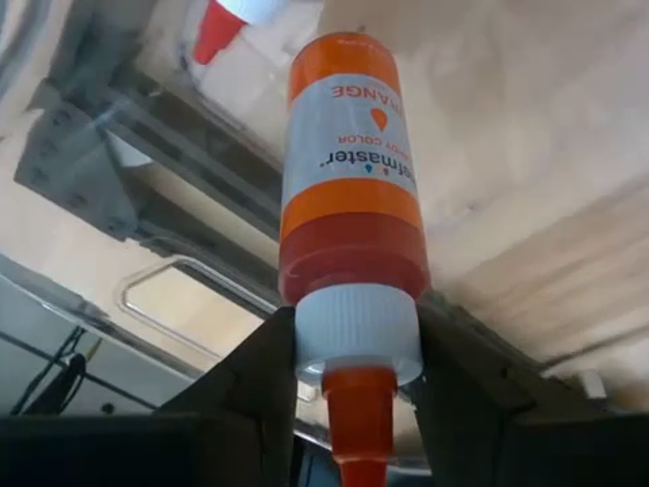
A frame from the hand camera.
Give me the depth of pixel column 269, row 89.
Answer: About 177 mm
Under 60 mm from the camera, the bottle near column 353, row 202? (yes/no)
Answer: No
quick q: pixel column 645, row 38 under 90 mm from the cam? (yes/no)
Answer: No
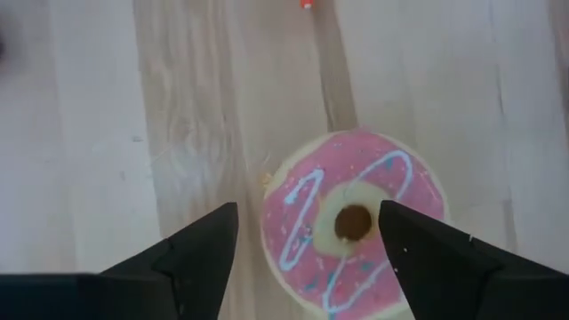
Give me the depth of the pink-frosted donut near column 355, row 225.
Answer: About 121 mm
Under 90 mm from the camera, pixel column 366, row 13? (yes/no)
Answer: No
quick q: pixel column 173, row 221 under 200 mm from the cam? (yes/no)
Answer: Yes
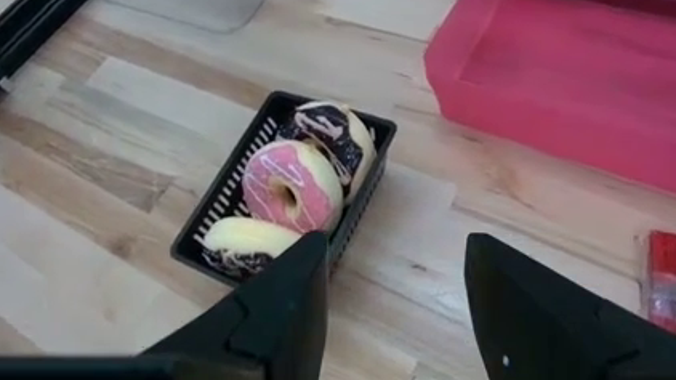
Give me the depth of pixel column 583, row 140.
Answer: About 367 mm
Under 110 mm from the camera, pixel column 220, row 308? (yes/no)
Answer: Yes
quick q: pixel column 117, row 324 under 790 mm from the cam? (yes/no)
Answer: Yes
